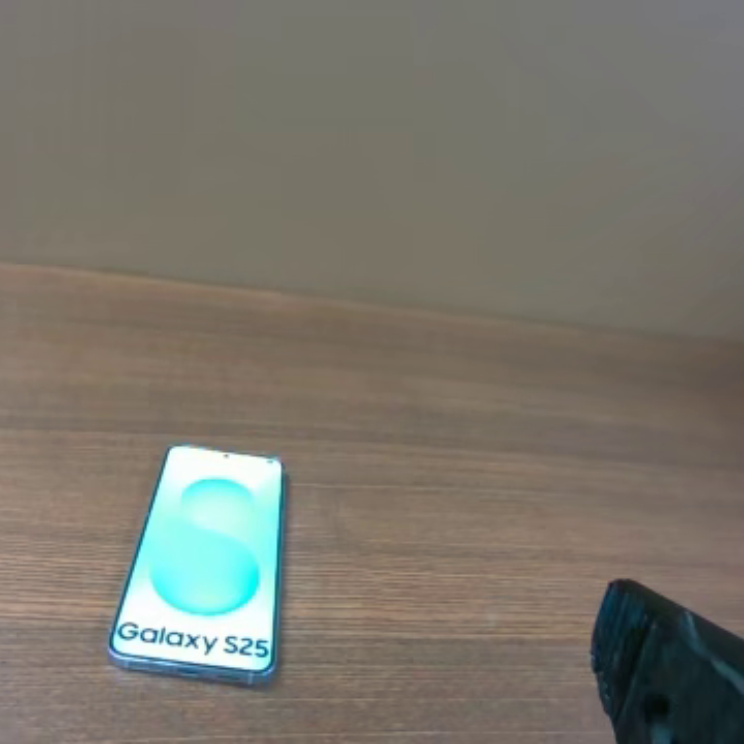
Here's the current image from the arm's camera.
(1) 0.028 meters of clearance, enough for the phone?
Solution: no
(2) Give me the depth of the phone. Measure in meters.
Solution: 0.289 meters
